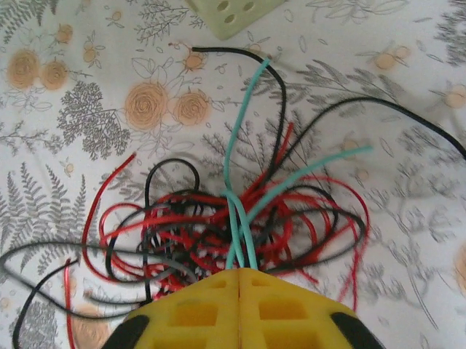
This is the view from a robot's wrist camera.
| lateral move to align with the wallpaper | 0.114 metres to the left. |
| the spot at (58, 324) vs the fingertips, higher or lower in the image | Lower. |
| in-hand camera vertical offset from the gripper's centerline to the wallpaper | 0.042 metres up. |
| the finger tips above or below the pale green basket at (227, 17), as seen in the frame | Below. |
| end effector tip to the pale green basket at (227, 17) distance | 0.198 metres. |
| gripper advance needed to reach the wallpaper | 0.190 metres. |
